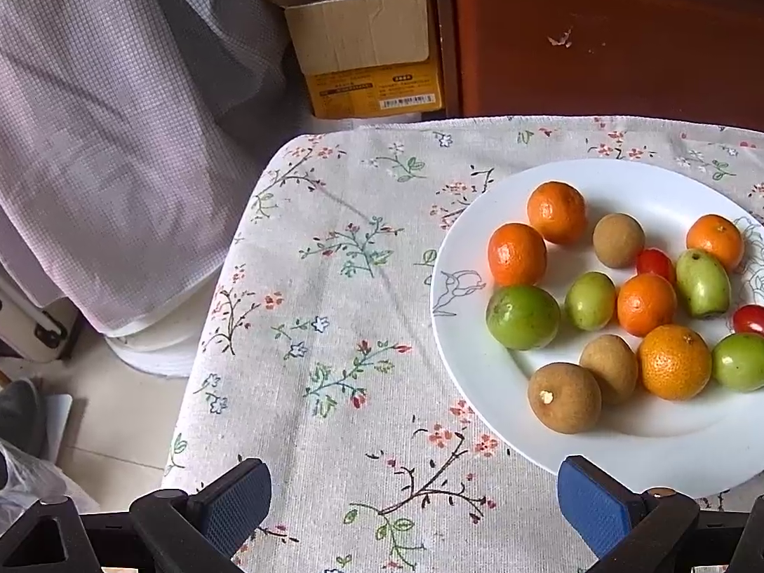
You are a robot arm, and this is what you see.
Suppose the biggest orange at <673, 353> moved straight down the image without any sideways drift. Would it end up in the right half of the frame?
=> yes
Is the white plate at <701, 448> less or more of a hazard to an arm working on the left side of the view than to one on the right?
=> less
